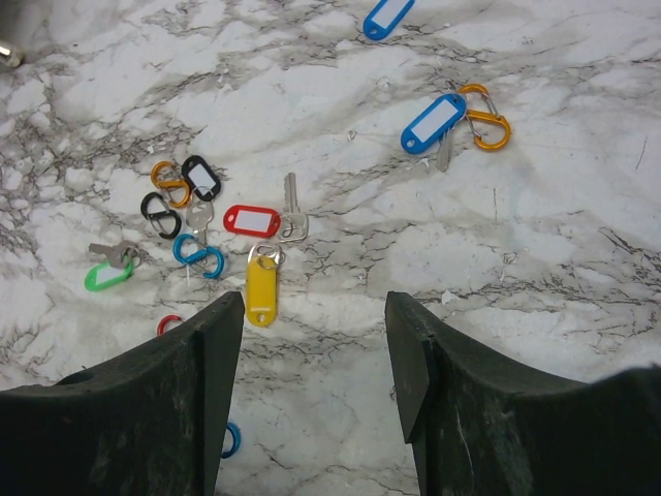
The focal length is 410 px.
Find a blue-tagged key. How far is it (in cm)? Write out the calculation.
Pixel: (446, 111)
Opposite edges: (405, 150), (461, 97)
Span in the image = sqrt((461 - 405)**2 + (150 - 97)**2) = 77 px
Actual span ~ 4.9 cm
Depth = focal length * actual span / span in the image = 410 * 4.9 / 77 = 26.1 cm
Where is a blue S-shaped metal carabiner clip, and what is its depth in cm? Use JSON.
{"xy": [208, 250], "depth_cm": 30.1}
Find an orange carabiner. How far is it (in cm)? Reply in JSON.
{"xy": [166, 185], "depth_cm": 33.3}
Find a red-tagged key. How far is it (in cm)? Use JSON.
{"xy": [244, 219], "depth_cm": 30.3}
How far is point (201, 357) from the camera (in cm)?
9.9
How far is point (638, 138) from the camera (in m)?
0.232
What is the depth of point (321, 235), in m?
0.282
